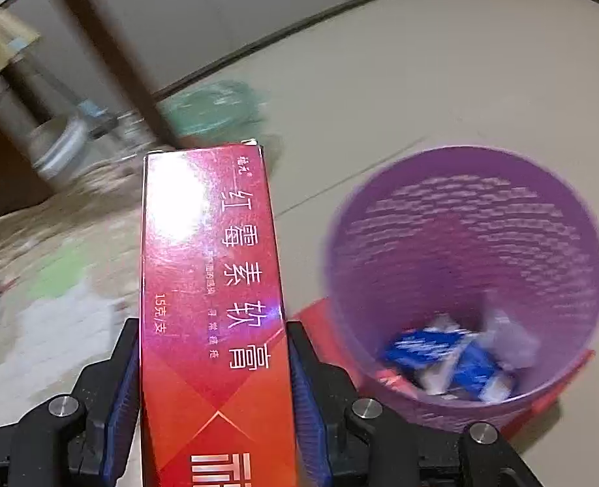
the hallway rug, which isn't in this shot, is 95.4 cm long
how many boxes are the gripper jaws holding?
the gripper is holding one box.
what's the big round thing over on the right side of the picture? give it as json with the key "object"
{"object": "purple plastic basket"}
How much distance lies between the long red box at 216,350 and the basket at 467,233, point to point (centimetres)? Format: JSON
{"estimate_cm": 33.0}
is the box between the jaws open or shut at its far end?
it looks shut.
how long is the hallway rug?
the hallway rug is 95.4 cm long.
